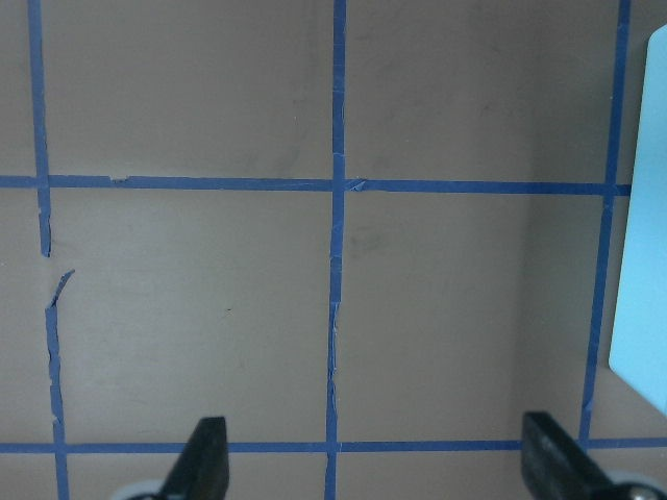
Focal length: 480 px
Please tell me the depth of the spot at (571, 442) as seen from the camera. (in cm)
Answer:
About 12.4 cm
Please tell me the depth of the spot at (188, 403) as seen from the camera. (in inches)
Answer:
About 17.2 in
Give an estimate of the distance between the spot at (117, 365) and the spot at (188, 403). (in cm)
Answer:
About 7.1 cm
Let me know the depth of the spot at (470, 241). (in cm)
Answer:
About 42.4 cm
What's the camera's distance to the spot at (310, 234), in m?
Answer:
About 0.417 m
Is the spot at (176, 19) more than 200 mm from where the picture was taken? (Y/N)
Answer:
Y
